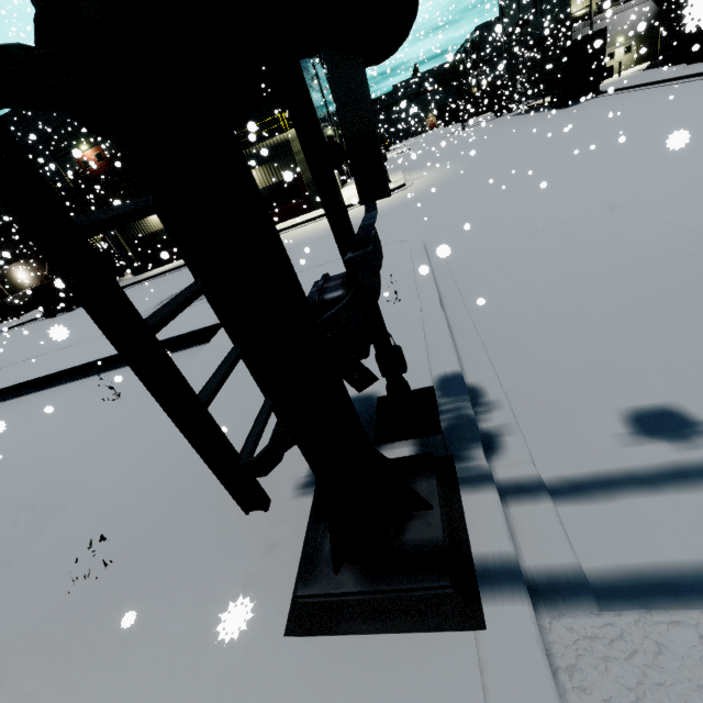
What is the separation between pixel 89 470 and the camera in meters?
6.22

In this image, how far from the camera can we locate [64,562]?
12.5 feet

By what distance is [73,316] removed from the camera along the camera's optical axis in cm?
2242

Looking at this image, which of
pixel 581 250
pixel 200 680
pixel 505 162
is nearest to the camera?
pixel 200 680

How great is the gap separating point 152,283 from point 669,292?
25279 mm

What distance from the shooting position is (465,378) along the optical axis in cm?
441

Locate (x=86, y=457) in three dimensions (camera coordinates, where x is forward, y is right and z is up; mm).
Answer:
(6660, -5026, -2008)

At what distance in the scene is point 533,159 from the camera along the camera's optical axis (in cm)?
1491

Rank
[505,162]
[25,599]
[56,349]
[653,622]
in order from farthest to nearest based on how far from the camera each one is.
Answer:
[505,162] → [56,349] → [25,599] → [653,622]

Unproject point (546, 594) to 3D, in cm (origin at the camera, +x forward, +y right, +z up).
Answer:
(233, 129, -161)

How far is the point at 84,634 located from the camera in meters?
3.01

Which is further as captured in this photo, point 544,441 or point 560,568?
point 544,441

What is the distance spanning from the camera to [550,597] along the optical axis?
7.59ft

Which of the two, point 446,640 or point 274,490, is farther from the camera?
point 274,490

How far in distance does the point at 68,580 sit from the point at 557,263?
8177mm

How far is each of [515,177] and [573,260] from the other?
29.2 feet

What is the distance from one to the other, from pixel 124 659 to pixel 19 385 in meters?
12.7

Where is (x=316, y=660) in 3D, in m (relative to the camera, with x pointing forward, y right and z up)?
(2.29, -0.23, -2.02)

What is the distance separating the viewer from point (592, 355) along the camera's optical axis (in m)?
4.11

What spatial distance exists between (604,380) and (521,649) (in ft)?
9.31

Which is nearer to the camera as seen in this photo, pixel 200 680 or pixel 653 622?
pixel 653 622

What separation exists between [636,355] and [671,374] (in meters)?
0.41

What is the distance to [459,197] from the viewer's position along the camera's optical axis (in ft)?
44.8
